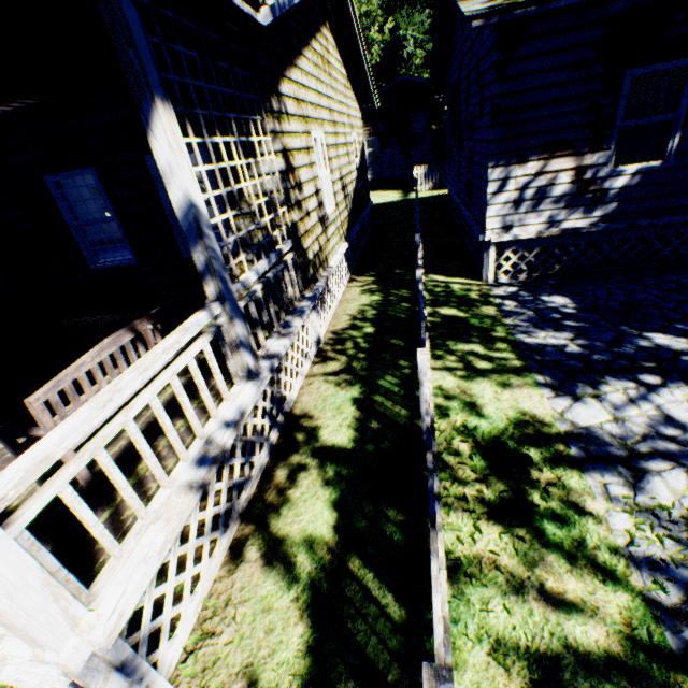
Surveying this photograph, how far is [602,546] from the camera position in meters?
2.87

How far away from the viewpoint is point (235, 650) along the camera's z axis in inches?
104

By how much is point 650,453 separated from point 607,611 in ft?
5.94

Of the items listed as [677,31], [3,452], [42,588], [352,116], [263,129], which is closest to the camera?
[42,588]

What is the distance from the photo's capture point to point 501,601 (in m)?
2.65

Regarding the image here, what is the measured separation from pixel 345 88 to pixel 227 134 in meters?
7.27

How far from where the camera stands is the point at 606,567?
2.74m

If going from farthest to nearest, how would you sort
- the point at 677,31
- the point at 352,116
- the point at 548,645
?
1. the point at 352,116
2. the point at 677,31
3. the point at 548,645

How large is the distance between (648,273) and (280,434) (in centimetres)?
798

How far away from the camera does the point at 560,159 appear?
6488 mm

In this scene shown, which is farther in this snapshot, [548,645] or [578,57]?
[578,57]

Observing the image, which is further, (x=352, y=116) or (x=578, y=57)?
(x=352, y=116)

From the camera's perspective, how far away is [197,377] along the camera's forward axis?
3.09 meters

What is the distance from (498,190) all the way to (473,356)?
3.71 meters

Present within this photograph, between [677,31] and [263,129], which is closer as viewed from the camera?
[263,129]

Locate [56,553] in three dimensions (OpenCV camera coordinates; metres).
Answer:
(-2.08, 1.51, 2.49)

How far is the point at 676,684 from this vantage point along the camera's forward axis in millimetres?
2145

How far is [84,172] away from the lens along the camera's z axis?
18.2 feet

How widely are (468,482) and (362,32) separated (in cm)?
6209

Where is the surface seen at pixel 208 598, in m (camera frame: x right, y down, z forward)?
(-1.19, 2.22, 3.01)

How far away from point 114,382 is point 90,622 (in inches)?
53.7

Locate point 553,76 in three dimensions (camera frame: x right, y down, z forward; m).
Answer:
(3.59, -4.59, 5.91)

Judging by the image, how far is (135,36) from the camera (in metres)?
2.48
